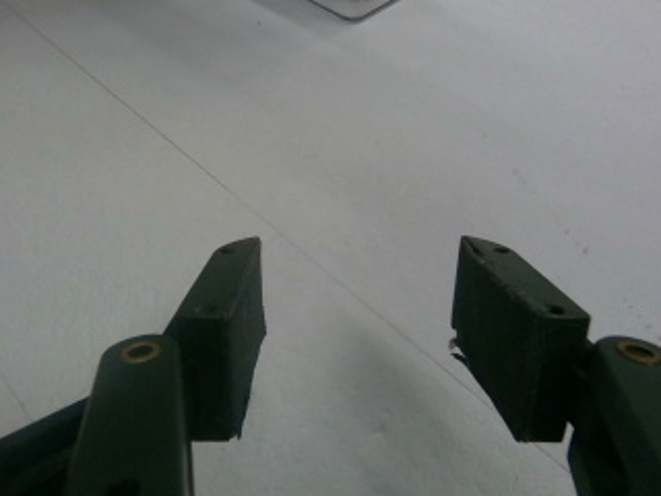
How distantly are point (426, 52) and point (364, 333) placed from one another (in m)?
0.155

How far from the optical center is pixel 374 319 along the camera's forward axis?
145 mm

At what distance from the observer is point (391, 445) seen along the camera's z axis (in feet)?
0.405

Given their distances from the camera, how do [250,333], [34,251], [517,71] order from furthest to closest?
1. [517,71]
2. [34,251]
3. [250,333]

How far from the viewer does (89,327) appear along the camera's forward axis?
139 millimetres

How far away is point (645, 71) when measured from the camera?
22.4 centimetres

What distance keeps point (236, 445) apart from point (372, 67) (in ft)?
0.582

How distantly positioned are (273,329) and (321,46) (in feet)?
0.504

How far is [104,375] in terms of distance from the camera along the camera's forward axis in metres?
0.062

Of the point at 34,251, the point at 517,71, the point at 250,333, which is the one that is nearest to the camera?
the point at 250,333

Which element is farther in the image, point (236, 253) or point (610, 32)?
point (610, 32)

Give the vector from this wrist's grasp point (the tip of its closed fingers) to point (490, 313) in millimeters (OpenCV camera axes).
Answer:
(24, 4, -28)

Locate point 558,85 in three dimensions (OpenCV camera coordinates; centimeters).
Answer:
(10.9, -7.7, 21.6)

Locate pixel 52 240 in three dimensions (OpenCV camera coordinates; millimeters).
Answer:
(-99, -3, 157)

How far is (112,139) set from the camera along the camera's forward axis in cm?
18.5

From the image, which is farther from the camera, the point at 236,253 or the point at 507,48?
the point at 507,48

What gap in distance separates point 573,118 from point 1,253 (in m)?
0.238

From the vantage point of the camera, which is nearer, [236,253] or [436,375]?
[236,253]

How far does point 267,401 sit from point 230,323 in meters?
0.065

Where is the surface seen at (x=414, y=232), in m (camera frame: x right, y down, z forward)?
(0.030, -0.006, 0.164)

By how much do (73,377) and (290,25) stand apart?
7.72 inches

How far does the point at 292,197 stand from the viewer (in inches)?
6.74

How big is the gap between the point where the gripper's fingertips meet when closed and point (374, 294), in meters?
0.039

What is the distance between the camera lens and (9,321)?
139mm

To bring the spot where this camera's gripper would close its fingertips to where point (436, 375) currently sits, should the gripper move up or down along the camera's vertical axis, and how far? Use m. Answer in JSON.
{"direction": "down", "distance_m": 0.030}

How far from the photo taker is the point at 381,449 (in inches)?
4.84

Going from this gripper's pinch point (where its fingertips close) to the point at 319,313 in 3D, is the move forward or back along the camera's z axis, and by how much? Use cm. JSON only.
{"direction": "forward", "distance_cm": 3.2}
